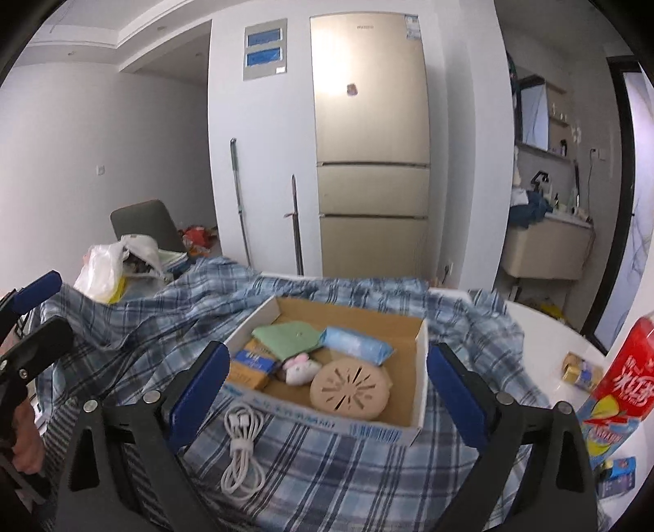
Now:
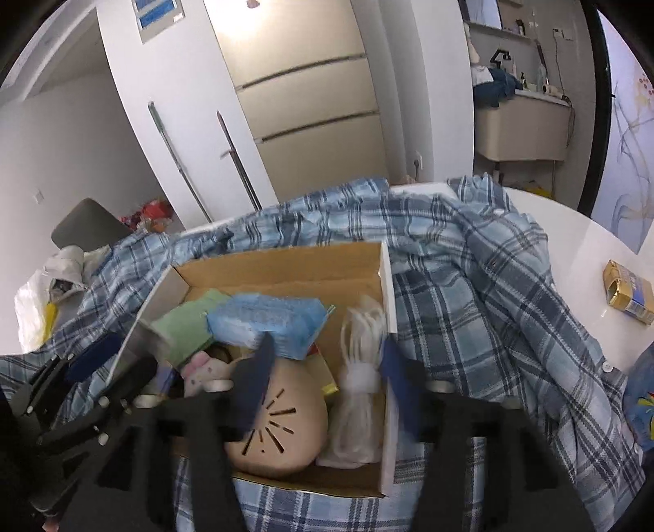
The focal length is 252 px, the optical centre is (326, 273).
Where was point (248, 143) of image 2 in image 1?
[311, 213]
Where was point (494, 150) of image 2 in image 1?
[517, 267]
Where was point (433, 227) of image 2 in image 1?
[453, 318]
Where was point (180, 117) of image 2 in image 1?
[255, 164]
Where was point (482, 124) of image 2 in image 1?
[511, 241]
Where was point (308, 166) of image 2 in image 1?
[357, 250]
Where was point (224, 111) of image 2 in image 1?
[299, 178]
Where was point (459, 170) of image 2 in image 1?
[479, 284]
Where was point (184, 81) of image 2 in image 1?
[269, 133]
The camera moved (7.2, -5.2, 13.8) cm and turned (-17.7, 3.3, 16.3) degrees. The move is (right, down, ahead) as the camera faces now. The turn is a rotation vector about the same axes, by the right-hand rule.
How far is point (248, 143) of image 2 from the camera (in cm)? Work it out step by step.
In image 1: (311, 213)
Lens distortion: too large to triangulate
Estimated depth ~ 133.7 cm
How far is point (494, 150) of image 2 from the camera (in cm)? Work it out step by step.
In image 1: (517, 267)
Lens distortion: too large to triangulate
Estimated depth ~ 97.8 cm
